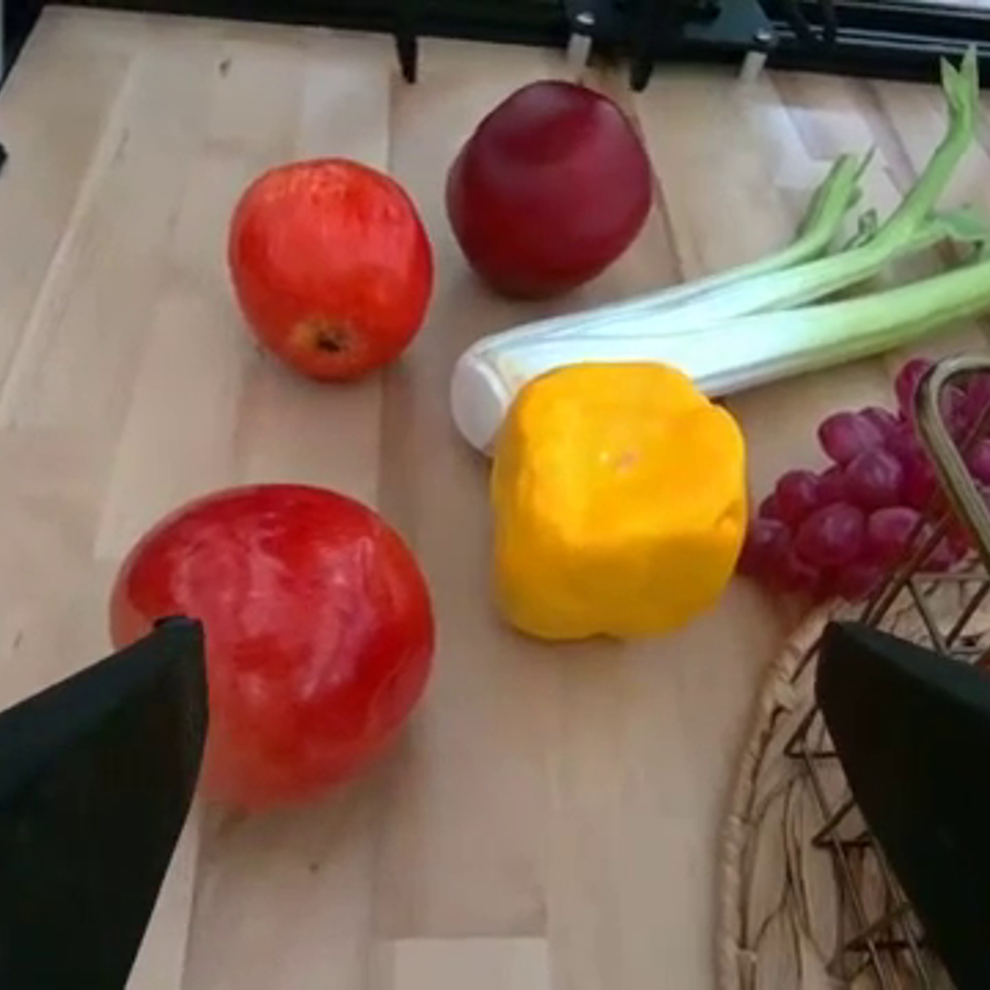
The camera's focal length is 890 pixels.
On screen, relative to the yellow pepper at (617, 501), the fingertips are lower.
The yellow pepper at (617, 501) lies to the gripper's right.
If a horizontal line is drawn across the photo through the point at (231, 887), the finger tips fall above it.
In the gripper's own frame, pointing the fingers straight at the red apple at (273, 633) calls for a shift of 50 millimeters left and 44 millimeters down.
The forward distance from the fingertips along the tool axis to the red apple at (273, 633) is 84 millimeters.
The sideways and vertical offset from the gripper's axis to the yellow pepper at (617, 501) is 34 millimeters right and 26 millimeters down.
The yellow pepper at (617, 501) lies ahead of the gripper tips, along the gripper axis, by 122 millimeters.
